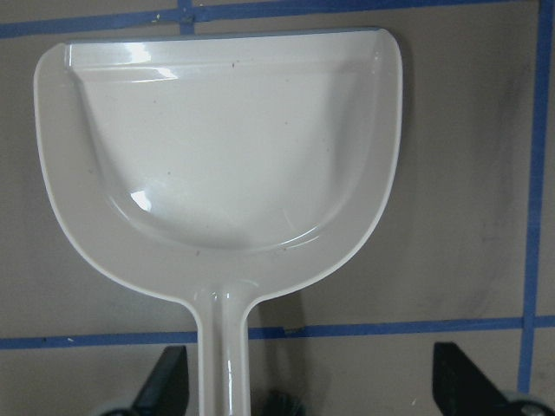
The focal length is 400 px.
move needed by the fingertips to reach the dustpan handle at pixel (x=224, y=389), gripper frame
Give it in millimetres. Return JSON. Count right and down and forward as positive.
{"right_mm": -47, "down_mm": 62, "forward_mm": 80}
